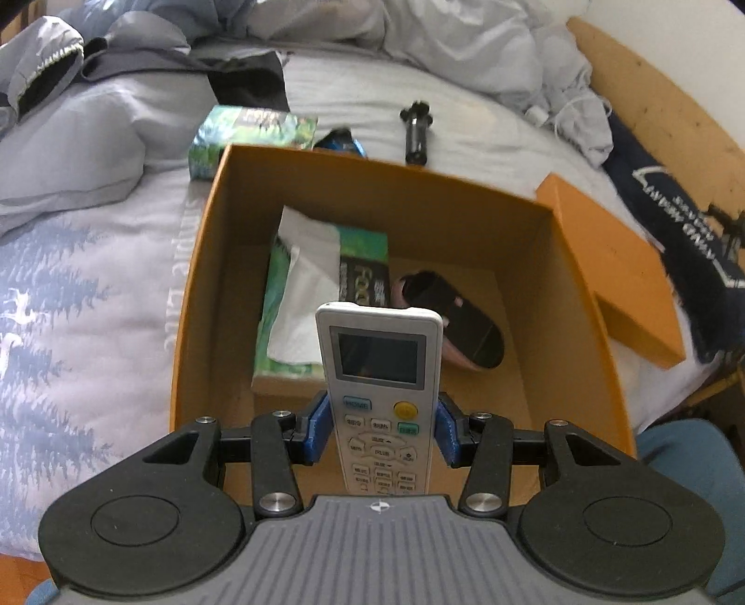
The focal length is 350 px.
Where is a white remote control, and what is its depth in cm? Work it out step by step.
Position in the image: (381, 356)
Edge pixels: (330, 398), (437, 398)
Size in pixels = 437 - 330 = 107 px
Actual size ≈ 3.7 cm
Distance from the camera = focal length · actual size / size in pixels = 350 · 3.7 / 107 = 12.1 cm
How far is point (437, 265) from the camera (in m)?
0.327
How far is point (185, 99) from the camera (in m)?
0.292
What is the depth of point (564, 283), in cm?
26.6
